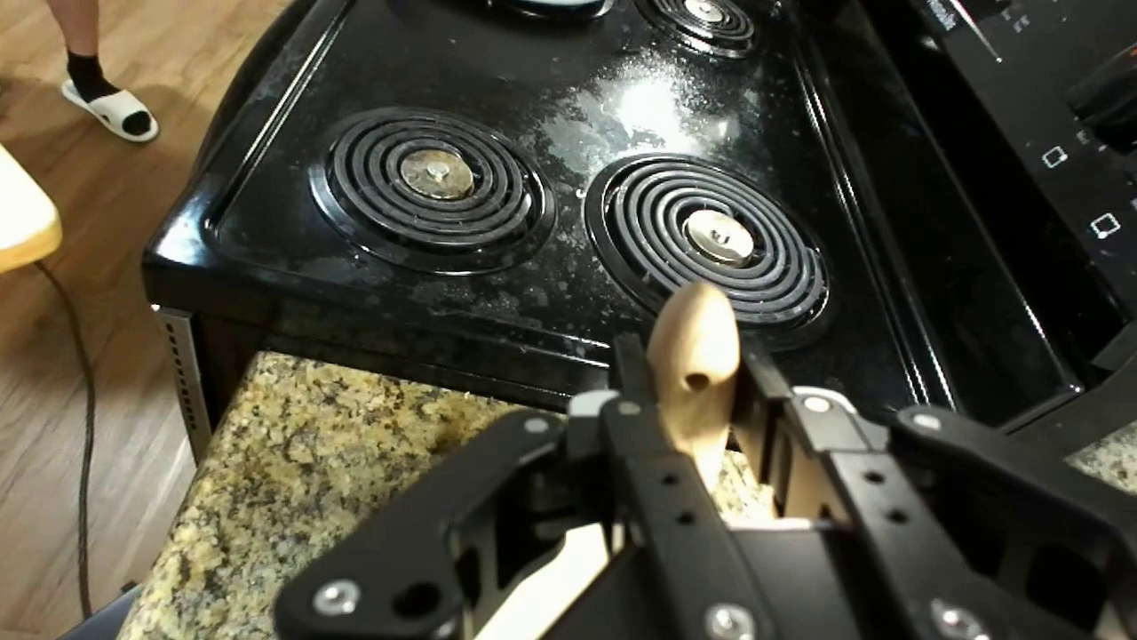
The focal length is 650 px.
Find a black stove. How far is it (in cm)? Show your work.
Position in the image: (491, 165)
Endpoints: (159, 230), (965, 201)
Apparent size = sqrt((965 - 159)**2 + (230 - 201)**2) = 807 px
True size ~ 60.2 cm
Distance = focal length * true size / apparent size = 650 * 60.2 / 807 = 48.5 cm
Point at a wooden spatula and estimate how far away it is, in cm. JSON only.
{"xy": [693, 345], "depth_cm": 15.7}
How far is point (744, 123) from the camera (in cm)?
71.1
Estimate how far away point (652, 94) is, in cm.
69.1
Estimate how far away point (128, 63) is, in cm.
180.1
